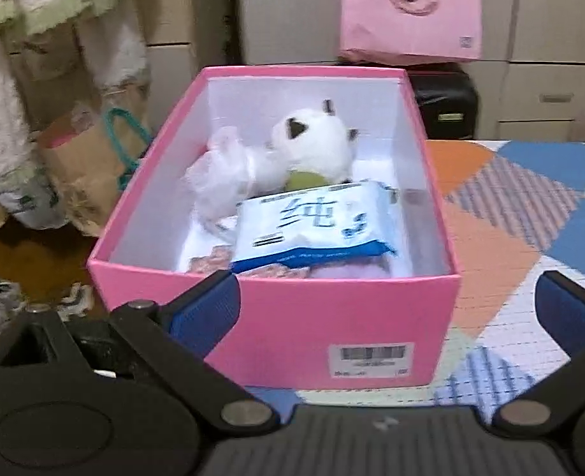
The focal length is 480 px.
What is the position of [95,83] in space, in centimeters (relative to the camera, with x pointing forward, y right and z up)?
(117.3, -55.1, 39.0)

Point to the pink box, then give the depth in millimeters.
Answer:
[314, 332], 264 millimeters

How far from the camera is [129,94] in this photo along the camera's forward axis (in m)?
1.18

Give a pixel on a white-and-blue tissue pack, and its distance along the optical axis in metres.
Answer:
(317, 233), 0.336 metres

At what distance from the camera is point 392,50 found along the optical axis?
95.2cm

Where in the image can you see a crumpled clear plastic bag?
(215,179)

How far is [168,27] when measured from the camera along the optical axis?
1.19 m

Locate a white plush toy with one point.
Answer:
[314, 150]

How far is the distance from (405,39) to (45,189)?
98.3 cm

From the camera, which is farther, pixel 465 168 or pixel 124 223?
pixel 465 168

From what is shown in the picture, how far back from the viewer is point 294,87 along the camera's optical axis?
1.505 feet

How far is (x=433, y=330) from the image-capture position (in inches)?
10.08

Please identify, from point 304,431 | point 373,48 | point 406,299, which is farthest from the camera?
point 373,48

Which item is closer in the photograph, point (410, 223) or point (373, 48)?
point (410, 223)

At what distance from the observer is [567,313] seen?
4.06 inches

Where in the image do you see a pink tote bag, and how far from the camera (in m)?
(410,4), 0.917 m

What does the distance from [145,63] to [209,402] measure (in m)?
1.33

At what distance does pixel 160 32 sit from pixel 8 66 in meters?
0.51

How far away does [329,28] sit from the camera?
107.1 cm

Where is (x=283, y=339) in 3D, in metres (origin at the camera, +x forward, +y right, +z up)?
(0.271, -0.007, -0.058)

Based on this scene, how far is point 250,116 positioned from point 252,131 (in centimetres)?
1.8

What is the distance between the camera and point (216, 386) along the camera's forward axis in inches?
2.96
